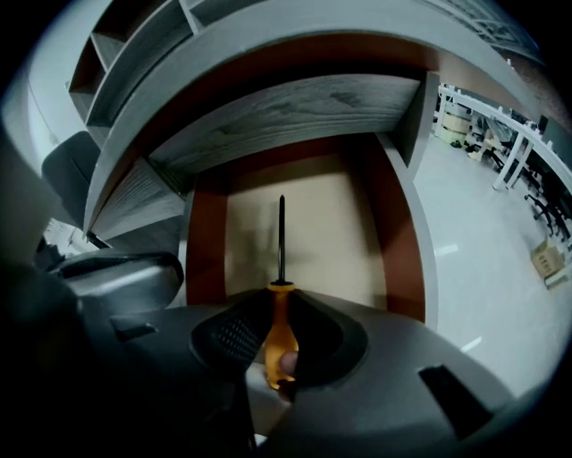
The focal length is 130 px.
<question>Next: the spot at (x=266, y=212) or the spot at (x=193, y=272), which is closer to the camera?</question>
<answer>The spot at (x=193, y=272)</answer>
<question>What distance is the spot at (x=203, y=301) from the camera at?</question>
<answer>4.3 inches</answer>
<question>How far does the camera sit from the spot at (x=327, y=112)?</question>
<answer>2.8 inches</answer>
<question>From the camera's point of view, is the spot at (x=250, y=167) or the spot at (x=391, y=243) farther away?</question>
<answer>The spot at (x=250, y=167)</answer>
